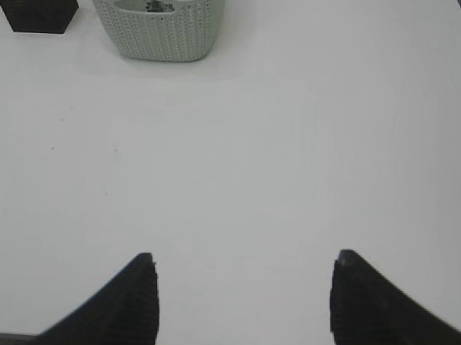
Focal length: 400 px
[request] What is the two-direction offset between the gripper axis and the basket at (150, 27)?
[reply] Left 99mm, then up 36mm.
[request] Tool tip moves 180mm along its heading. Still short of the basket at (150, 27) afterwards?
[reply] Yes.
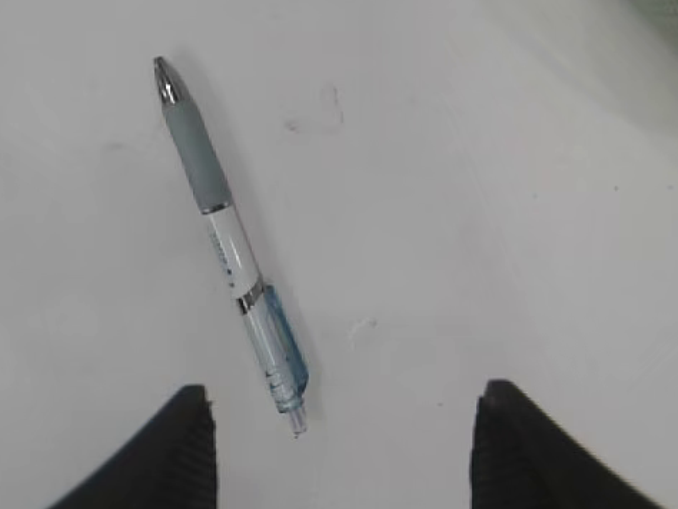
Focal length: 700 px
[request] Tool tip moves 300mm along its heading. Still short of the grey-blue pen at (279, 358) afterwards?
[reply] No.
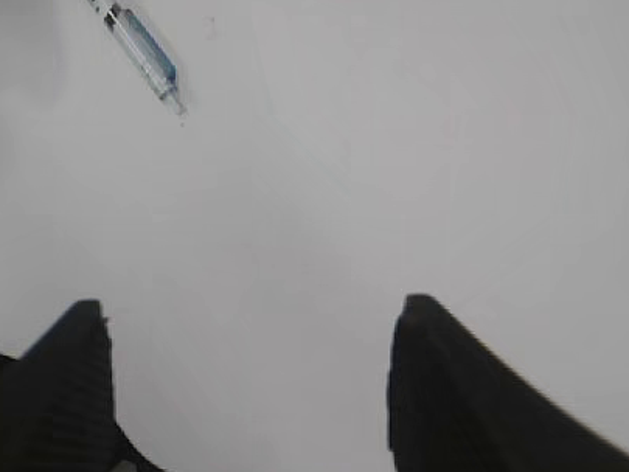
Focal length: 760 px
[request] Tool tip moves 500mm along its heading. Still short of the grey-blue pen at (152, 64) afterwards?
[reply] No.
